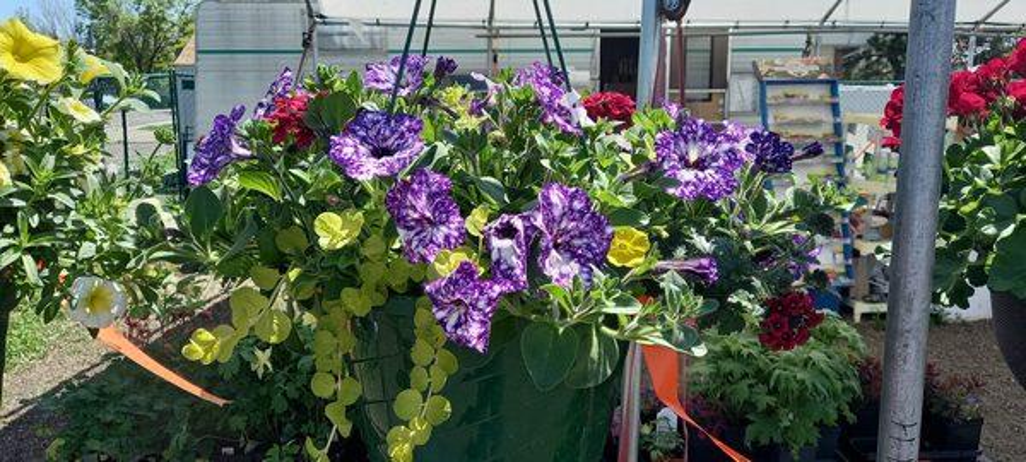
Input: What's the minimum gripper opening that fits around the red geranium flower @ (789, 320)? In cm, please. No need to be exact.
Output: 8 cm
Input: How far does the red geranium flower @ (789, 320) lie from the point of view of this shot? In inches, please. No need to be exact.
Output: 74 in
